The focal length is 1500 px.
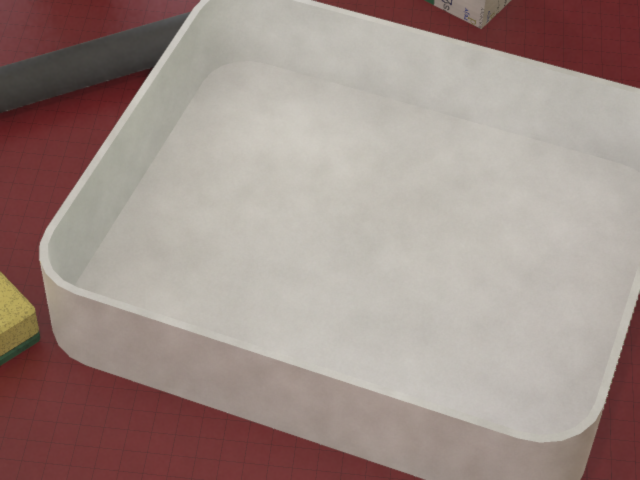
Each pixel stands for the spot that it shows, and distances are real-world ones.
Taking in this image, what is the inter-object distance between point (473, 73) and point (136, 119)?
18.8cm

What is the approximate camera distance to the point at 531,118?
0.839 metres

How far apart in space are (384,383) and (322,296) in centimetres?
6.2

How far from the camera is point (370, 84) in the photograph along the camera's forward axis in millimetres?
865

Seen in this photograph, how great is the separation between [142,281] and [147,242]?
0.087 ft

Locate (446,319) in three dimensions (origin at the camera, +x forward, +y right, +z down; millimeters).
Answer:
(764, 64, 41)

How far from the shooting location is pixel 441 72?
0.838 metres

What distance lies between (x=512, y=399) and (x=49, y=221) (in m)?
0.265

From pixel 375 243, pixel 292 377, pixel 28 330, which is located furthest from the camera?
pixel 375 243

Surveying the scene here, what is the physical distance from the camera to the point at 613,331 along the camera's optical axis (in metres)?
0.762

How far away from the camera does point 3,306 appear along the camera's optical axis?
2.407 ft

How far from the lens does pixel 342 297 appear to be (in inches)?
30.38

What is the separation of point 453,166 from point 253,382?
0.202 meters

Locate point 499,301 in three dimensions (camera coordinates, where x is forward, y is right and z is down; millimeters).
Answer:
(773, 92, 32)

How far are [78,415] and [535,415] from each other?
0.221 m

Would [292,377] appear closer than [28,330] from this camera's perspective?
Yes

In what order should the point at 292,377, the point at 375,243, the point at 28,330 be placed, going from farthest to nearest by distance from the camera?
the point at 375,243 > the point at 28,330 > the point at 292,377

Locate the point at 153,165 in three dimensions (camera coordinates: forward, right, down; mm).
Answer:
(829, -92, -41)

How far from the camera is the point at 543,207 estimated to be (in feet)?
2.676

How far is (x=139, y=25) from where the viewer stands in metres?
0.908

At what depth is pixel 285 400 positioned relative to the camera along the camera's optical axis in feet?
2.299
